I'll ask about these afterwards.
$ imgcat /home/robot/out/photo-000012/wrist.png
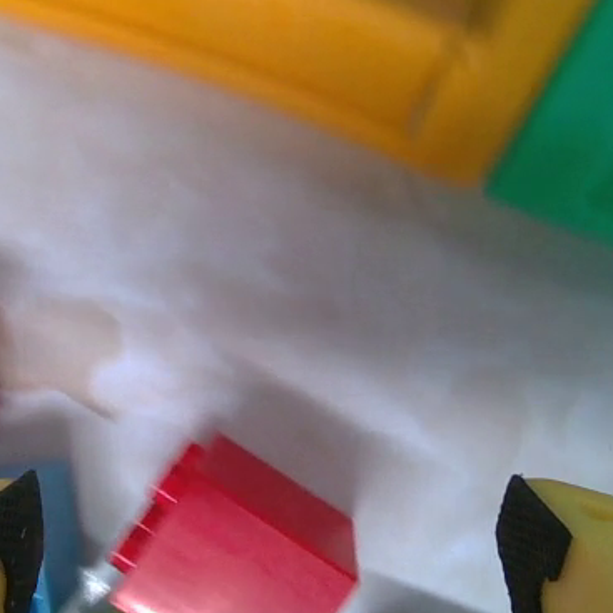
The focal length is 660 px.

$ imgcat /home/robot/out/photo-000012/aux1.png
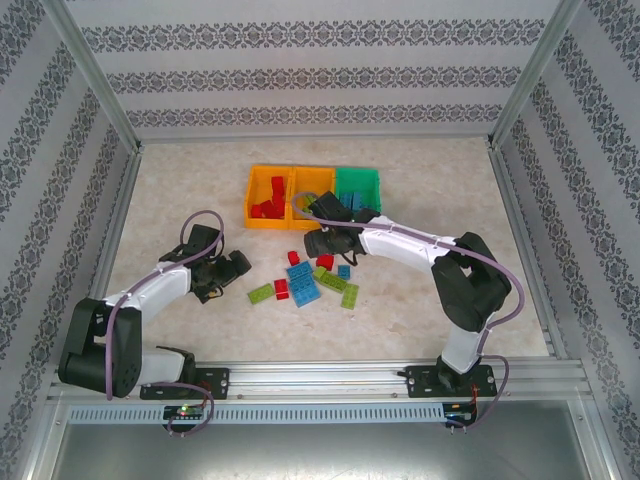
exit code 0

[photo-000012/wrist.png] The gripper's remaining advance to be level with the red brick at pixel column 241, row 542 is 2.1 centimetres.
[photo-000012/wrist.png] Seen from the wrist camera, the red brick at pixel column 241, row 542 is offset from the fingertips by 0.5 centimetres to the left.
